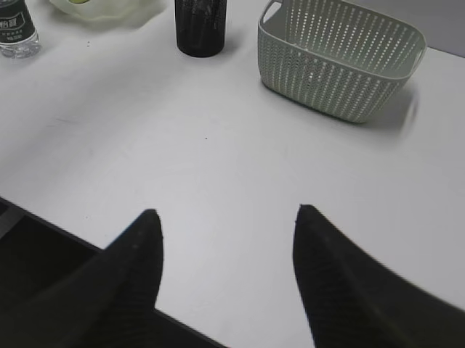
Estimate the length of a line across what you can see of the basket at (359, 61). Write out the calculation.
Physical size ≈ 18.7 cm
Edge pixels: (259, 29), (405, 82)
Size in pixels = √((405 − 259)² + (82 − 29)²) = 155 px
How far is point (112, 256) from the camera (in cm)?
8.7
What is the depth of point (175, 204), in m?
0.390
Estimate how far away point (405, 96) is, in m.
0.534
